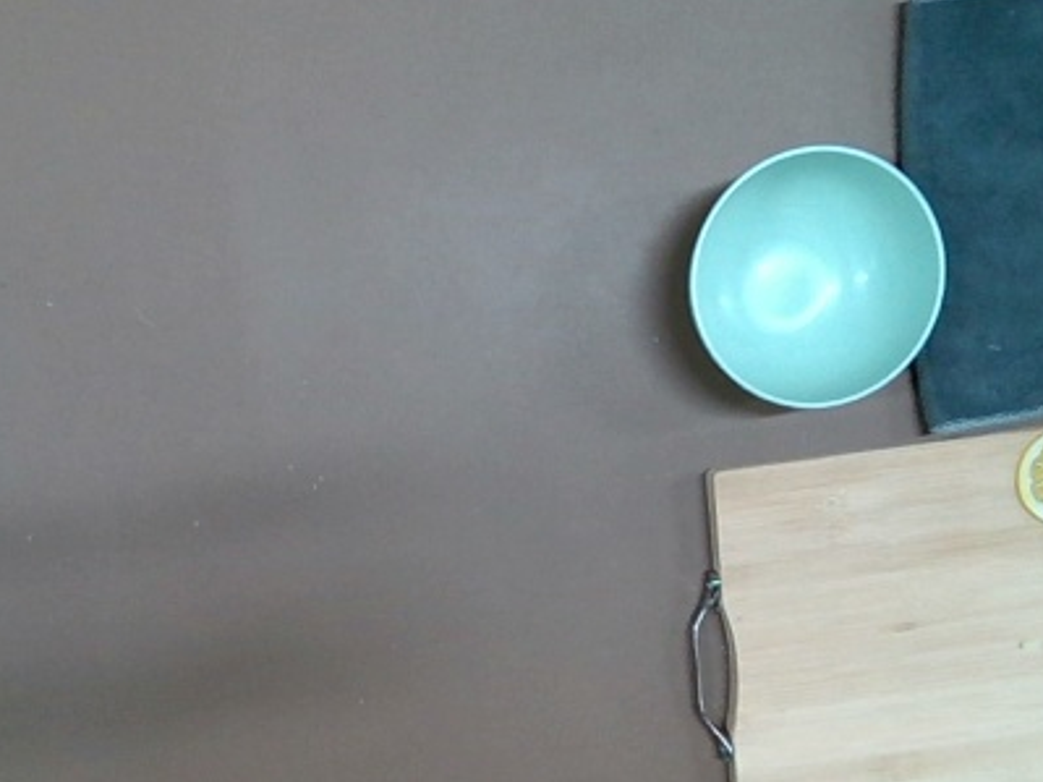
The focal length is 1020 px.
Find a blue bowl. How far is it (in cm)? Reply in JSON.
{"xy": [816, 273], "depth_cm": 56.4}
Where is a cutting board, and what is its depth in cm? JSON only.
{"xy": [926, 644], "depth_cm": 59.6}
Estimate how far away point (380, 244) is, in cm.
57.1
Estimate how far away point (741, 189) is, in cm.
52.7
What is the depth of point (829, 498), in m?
0.584
